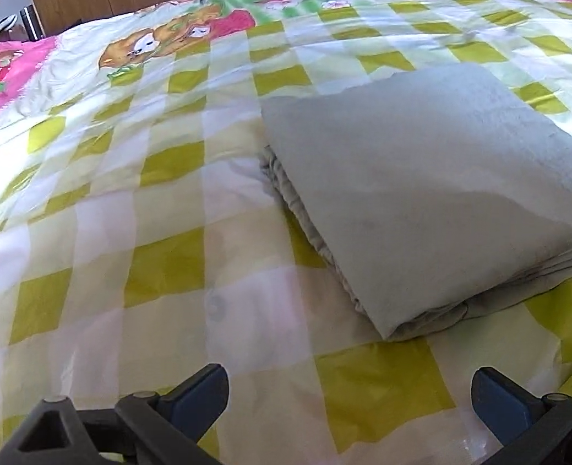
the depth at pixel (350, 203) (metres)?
Roughly 0.212 m.
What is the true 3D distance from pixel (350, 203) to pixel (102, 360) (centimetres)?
Roughly 16.5 cm.
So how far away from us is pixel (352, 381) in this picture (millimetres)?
Roughly 179 mm.
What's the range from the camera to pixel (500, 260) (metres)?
Roughly 0.163 m.
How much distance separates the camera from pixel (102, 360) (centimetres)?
Roughly 21.3 cm.
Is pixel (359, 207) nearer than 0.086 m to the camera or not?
No.
